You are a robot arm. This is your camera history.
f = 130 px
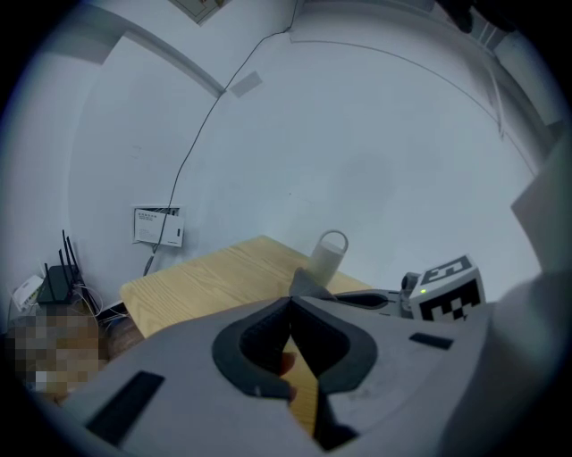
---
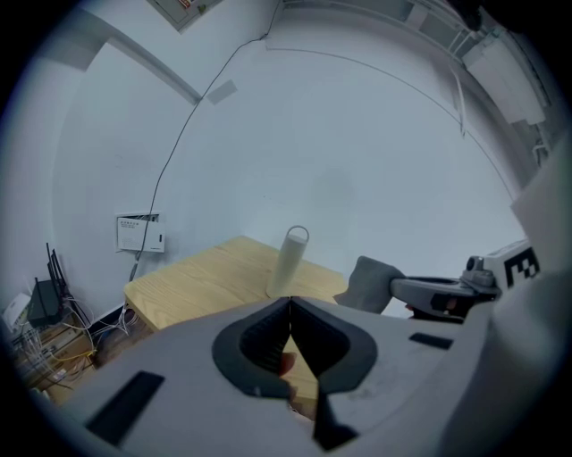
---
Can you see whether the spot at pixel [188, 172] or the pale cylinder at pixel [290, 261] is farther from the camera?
spot at pixel [188, 172]
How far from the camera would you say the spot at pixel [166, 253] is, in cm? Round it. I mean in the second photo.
79
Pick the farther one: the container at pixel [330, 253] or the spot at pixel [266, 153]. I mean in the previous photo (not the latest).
spot at pixel [266, 153]
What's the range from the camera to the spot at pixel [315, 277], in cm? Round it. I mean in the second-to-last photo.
24
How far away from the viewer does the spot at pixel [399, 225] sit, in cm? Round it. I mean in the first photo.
50
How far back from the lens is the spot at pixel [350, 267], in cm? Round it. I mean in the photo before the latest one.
59
